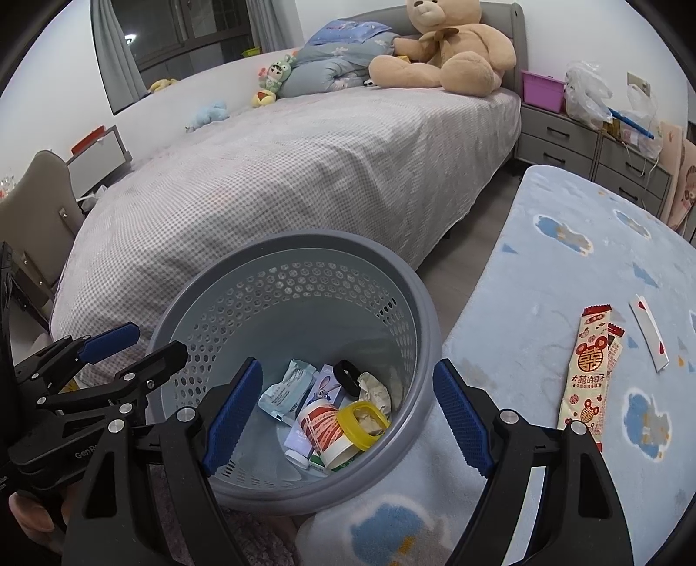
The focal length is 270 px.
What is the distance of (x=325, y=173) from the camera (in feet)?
1.234

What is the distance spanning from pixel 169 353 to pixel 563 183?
0.573 meters

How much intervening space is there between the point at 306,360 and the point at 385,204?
0.317 m

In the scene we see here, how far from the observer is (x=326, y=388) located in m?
0.393

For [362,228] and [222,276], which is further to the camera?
[362,228]

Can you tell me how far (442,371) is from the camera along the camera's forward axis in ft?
0.350

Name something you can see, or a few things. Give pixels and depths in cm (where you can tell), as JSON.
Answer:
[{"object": "paper cup", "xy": [329, 430], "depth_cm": 29.4}, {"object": "small white strip", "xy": [650, 333]}, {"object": "yellow ring lid", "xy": [363, 425]}, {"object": "tabletop", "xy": [565, 243], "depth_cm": 23.3}]

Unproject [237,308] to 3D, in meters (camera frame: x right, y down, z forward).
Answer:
(-0.137, 0.021, 0.309)

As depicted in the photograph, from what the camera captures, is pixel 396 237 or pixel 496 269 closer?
pixel 496 269

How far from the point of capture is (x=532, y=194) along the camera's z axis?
1.012 ft

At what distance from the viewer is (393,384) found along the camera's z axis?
13.94 inches

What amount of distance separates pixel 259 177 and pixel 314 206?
9.3 cm

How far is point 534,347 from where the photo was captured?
0.168m

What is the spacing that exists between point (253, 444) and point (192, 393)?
15.0cm

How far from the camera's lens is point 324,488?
0.380ft

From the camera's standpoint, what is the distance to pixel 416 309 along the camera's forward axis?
189mm

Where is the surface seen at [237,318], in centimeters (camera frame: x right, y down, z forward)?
(-13.9, 3.4, 31.4)

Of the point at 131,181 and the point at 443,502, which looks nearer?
the point at 443,502
